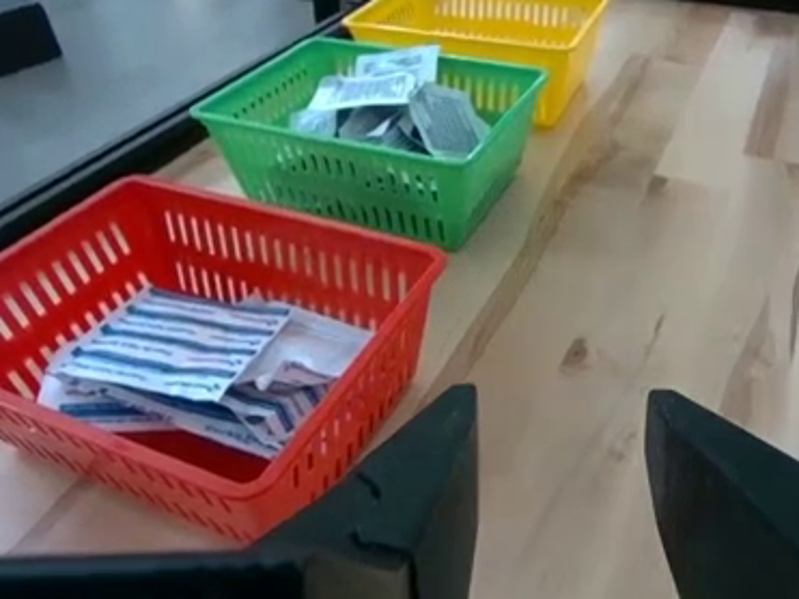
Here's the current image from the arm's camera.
The red basket at (158,233) lies ahead of the gripper tips, along the gripper axis, by 19.1 centimeters.
The sideways correction needed to align the end effector with the red basket at (158,233) is 16.0 centimeters left.
The green basket at (401,192) lies ahead of the gripper tips, along the gripper axis, by 22.4 centimeters.
The left/right gap between the gripper fingers and the green basket at (401,192) measures 5.9 centimeters left.
